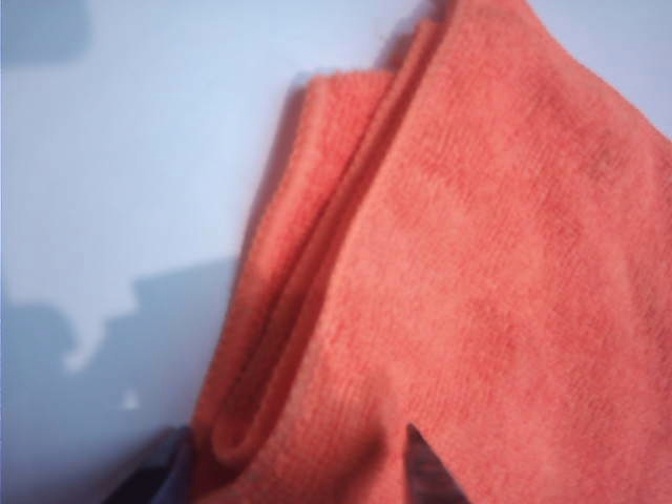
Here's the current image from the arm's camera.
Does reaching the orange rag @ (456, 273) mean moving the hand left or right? Right
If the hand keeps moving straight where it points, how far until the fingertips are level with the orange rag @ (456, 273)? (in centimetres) 4.5 cm
